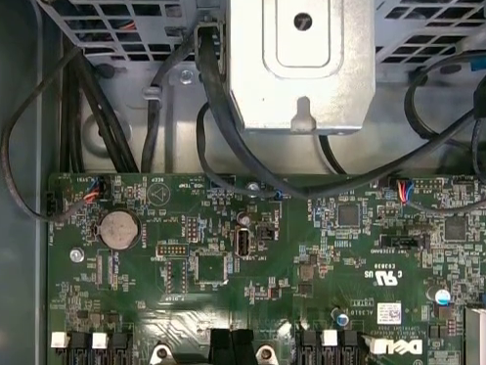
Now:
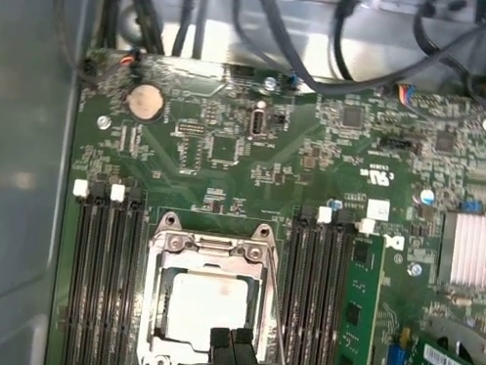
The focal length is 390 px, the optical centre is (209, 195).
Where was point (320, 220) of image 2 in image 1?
[325, 343]
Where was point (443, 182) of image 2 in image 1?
[458, 273]
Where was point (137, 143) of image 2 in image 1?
[116, 273]
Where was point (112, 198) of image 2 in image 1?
[94, 346]
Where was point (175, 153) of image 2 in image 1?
[158, 279]
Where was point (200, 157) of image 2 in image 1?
[186, 280]
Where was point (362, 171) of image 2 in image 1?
[366, 273]
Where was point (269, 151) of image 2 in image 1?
[261, 264]
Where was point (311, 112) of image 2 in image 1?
[302, 215]
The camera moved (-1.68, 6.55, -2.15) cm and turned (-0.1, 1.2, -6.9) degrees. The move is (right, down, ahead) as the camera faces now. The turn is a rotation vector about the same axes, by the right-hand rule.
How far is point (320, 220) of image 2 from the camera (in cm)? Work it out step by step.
Same point in image 1: (325, 343)
Lens distortion: small
With the camera's turn undone = (325, 343) rotated by (0.1, -1.2, 6.9) degrees = (298, 354)
Parallax in y = 354 − 220 = 134 px
Pixels from centre = 354 − 195 = 159 px
Depth = (focal length × move down − pixels from centre × move ahead) ÷ parallax = (390 × 6.55 − 159 × (-2.15)) ÷ 134 = (2554.5 − (-341.85)) ÷ 134 = 2896.35 ÷ 134 = 21.6 cm
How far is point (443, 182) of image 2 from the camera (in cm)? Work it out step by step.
Same point in image 1: (458, 273)
Lens distortion: small
With the camera's turn undone = (458, 273) rotated by (0.1, -1.2, 6.9) degrees = (436, 300)
Parallax in y = 300 − 182 = 118 px
Pixels from centre = 300 − 195 = 105 px
Depth = (focal length × move down − pixels from centre × move ahead) ÷ parallax = (390 × 6.55 − 105 × (-2.15)) ÷ 118 = (2554.5 − (-225.75)) ÷ 118 = 2780.25 ÷ 118 = 23.6 cm
